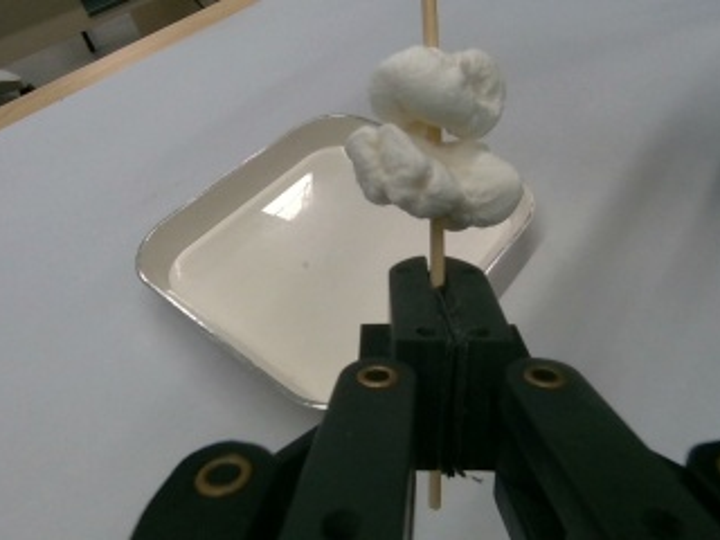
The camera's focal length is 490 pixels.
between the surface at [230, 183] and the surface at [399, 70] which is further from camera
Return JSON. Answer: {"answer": "surface at [230, 183]"}
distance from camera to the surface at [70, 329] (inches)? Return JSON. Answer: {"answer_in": 9.3}
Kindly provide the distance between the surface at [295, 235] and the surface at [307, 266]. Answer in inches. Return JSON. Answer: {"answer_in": 0.9}
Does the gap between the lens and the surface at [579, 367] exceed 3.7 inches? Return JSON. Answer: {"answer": true}
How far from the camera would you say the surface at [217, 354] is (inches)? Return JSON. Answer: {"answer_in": 8.4}
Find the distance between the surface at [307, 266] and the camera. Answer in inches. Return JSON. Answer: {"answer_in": 9.3}
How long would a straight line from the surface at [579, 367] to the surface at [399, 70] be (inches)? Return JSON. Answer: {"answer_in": 5.6}
